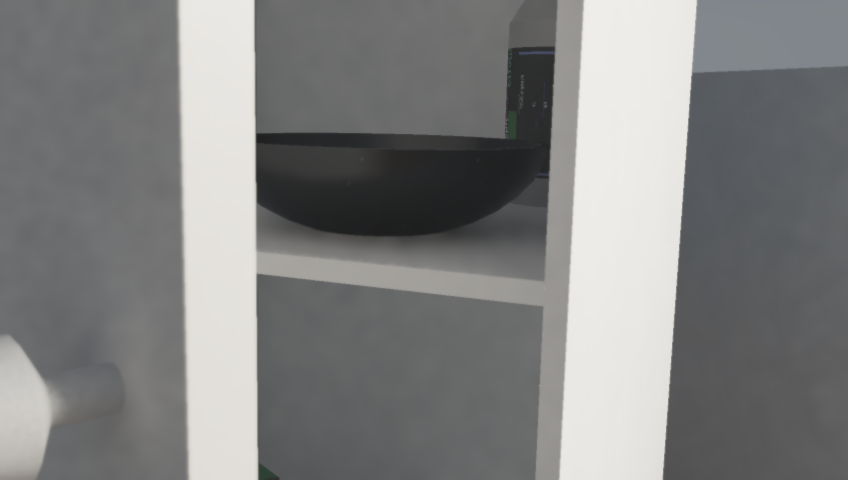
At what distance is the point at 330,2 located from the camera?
2.004ft

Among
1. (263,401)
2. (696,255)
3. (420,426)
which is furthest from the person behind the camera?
(696,255)

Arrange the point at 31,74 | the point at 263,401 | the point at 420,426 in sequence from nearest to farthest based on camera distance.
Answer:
the point at 31,74 < the point at 420,426 < the point at 263,401

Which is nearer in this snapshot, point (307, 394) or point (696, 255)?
point (307, 394)

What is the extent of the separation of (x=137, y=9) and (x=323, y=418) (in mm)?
543

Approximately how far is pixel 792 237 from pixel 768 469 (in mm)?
320

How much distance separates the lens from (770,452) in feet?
3.831

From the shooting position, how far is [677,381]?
1.379 metres

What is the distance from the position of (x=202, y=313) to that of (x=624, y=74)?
0.698ft

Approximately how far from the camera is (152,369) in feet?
0.516

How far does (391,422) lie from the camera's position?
639mm

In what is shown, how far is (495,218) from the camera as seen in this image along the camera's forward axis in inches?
15.86

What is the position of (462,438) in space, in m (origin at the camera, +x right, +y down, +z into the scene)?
(0.028, 0.142, 0.618)

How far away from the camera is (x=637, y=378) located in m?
0.415

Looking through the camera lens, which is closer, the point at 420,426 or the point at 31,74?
the point at 31,74

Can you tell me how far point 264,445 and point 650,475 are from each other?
31.9 cm

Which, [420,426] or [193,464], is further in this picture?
[420,426]

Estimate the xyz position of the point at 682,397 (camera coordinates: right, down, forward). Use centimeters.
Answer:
(40.9, 24.9, 136.7)

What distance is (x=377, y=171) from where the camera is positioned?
0.983ft

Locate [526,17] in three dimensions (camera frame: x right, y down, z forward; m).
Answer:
(0.053, -0.115, 0.445)

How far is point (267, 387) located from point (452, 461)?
160 mm

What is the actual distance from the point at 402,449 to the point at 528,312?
0.147 meters

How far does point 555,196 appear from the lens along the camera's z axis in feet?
0.843
